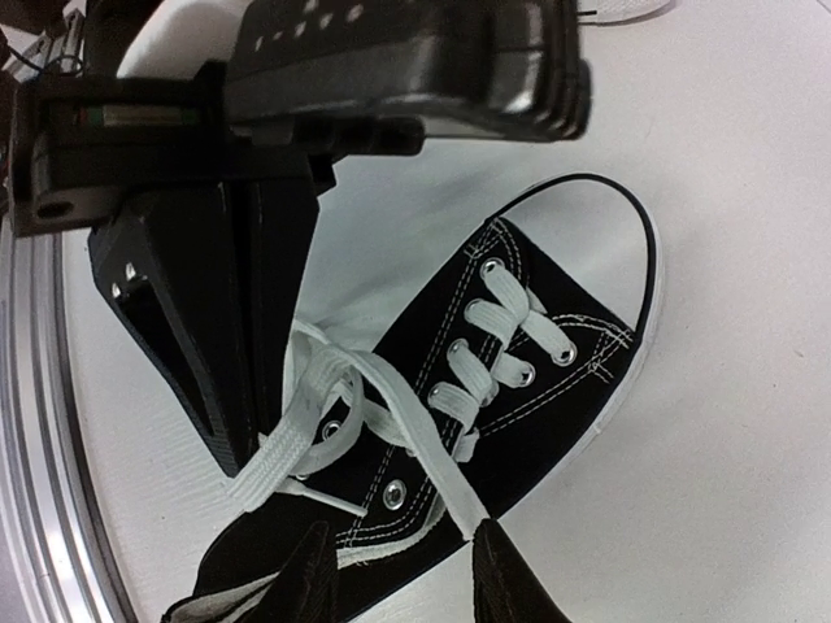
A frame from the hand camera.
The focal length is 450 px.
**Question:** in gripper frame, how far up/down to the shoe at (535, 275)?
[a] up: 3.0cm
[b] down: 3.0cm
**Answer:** [a] up: 3.0cm

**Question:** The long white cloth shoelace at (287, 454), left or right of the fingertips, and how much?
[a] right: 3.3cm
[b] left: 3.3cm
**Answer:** [b] left: 3.3cm

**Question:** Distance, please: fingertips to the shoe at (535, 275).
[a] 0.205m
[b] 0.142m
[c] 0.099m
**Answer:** [c] 0.099m

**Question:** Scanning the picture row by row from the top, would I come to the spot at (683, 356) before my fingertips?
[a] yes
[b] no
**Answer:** [a] yes

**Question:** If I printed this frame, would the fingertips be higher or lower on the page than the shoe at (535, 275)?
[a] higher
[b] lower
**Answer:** [b] lower

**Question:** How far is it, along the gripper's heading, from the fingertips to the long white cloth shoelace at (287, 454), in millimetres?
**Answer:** 20mm

